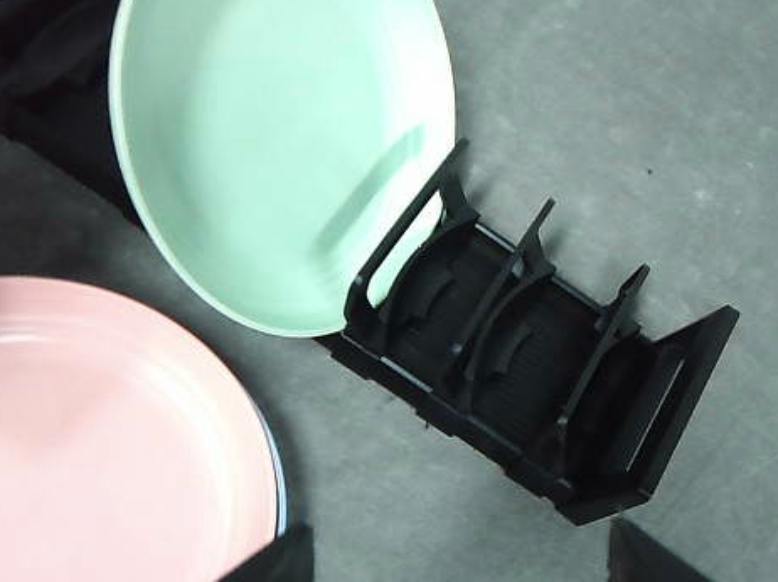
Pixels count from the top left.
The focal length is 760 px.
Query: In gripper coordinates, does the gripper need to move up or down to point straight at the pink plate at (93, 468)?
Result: To aim directly at the pink plate at (93, 468), the end effector must shift, in its own frame, down.
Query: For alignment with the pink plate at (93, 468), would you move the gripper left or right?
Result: From what I can see, left.
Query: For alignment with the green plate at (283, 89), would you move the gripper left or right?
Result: From what I can see, left.
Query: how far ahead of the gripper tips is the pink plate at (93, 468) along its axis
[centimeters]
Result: Still 20.4 cm.
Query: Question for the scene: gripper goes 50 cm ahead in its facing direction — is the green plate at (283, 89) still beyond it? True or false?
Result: false
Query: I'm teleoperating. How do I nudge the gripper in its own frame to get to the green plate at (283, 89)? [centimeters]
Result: Move the gripper 8.4 cm left, 6.3 cm up and 28.3 cm forward.
